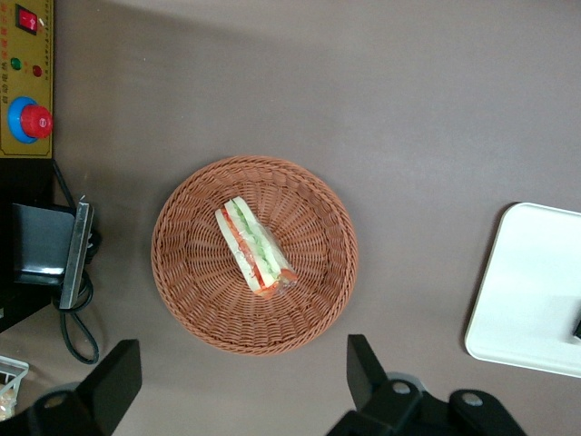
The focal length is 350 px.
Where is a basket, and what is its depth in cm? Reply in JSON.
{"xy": [195, 301], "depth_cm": 54.4}
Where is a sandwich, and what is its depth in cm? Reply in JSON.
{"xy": [252, 248], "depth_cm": 45.4}
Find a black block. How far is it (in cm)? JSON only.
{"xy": [41, 255], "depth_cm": 47.7}
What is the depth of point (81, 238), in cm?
47.2
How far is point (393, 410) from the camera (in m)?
0.094
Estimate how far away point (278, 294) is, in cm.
55.9
